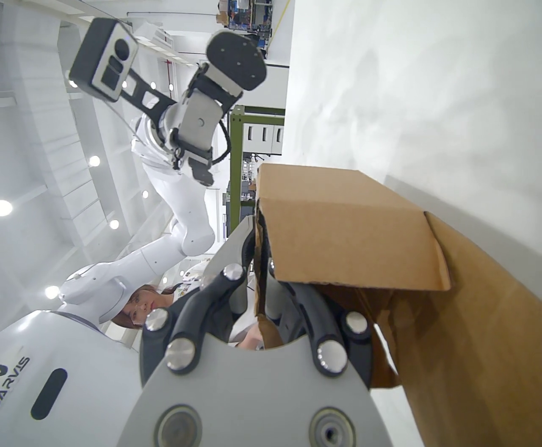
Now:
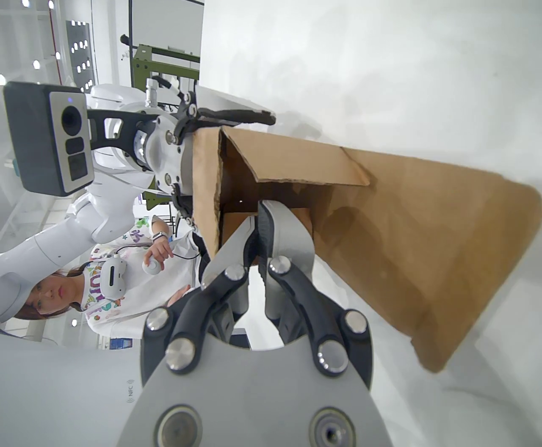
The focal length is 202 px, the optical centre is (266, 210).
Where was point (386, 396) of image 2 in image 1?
out of view
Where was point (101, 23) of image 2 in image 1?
hidden
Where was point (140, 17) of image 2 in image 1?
hidden
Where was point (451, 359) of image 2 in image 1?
out of view
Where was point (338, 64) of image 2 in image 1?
[444, 39]
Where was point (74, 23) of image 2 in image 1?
hidden
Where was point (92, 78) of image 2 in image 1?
hidden
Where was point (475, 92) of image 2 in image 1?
out of view
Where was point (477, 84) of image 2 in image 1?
out of view
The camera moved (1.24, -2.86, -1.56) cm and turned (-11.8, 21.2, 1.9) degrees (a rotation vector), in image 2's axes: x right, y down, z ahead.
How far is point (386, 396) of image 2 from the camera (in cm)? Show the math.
In image 1: out of view, so can't triangulate
Depth ≈ 11.1 cm
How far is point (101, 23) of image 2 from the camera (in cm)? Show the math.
In image 1: hidden, so can't triangulate
Depth ≈ 387.6 cm
